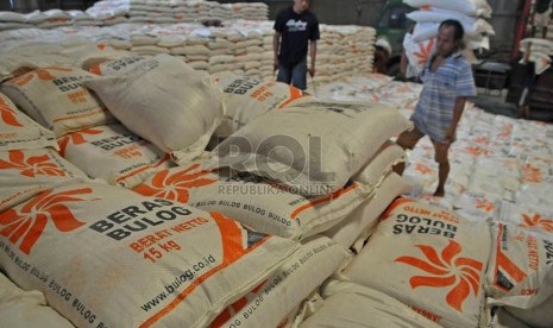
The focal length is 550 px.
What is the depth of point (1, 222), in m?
2.637
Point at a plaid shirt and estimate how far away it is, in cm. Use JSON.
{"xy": [442, 95], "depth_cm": 468.0}
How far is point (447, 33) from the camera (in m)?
4.560
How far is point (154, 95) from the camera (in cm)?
353.6
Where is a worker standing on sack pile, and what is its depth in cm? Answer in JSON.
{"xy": [441, 100], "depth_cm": 470.0}
